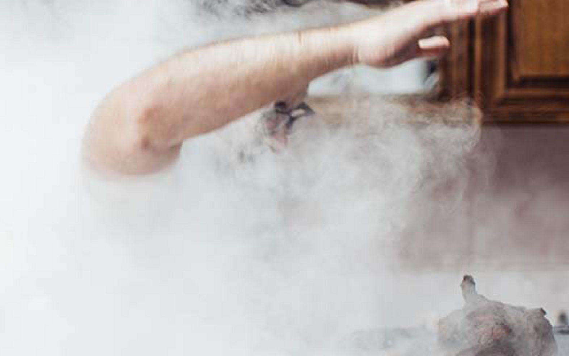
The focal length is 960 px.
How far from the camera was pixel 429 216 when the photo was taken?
238cm

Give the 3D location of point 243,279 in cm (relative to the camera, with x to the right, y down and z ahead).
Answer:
(-7, 17, 164)

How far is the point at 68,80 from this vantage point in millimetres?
1666

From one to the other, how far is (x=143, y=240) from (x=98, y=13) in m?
0.44

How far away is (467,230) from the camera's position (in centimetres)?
239

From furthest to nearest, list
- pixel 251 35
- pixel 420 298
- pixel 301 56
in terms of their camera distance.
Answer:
pixel 420 298, pixel 251 35, pixel 301 56

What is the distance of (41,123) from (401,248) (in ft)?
3.50

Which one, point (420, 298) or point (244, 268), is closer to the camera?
point (244, 268)

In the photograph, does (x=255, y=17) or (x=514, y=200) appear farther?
(x=514, y=200)

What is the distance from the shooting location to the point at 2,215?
1571 mm

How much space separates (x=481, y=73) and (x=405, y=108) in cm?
17

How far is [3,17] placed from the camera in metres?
1.78

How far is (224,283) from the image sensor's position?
162 centimetres

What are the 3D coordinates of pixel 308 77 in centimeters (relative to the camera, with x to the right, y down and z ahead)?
(3, -14, 129)

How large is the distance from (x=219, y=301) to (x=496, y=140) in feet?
3.37

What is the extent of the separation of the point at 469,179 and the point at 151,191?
1146 mm

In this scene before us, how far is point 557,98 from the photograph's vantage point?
1927mm

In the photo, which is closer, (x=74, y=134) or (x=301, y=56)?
(x=301, y=56)

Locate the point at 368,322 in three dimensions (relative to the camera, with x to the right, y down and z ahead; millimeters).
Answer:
(208, 358, 2359)

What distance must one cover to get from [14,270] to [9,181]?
0.14m

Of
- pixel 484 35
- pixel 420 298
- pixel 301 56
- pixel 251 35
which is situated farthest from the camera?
pixel 420 298

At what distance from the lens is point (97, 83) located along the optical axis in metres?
1.68

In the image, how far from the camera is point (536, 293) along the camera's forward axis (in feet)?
7.86
